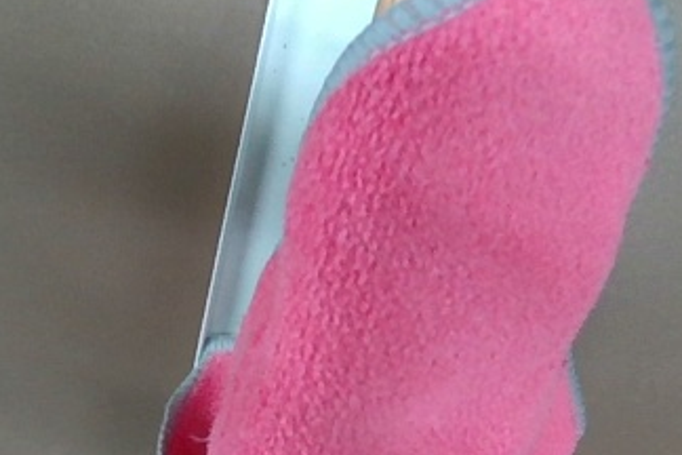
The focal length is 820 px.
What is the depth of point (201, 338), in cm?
28.3
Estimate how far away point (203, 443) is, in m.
0.180
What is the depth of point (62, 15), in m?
0.249
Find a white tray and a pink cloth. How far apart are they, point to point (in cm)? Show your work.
White tray: at (321, 5), depth ≈ 24.1 cm
Pink cloth: at (375, 443), depth ≈ 15.0 cm
Offset in the image plane ≈ 11.9 cm
Depth offset = 24.1 - 15.0 = 9.1 cm
Distance = √(offset in the image plane² + depth offset²) = √(11.9² + 9.1²) = 15.0 cm
